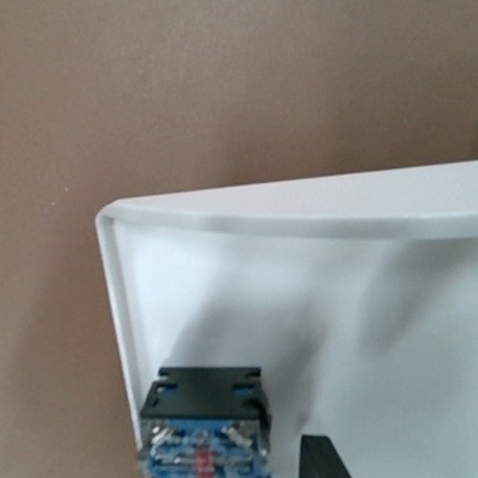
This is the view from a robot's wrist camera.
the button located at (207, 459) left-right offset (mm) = right by 20
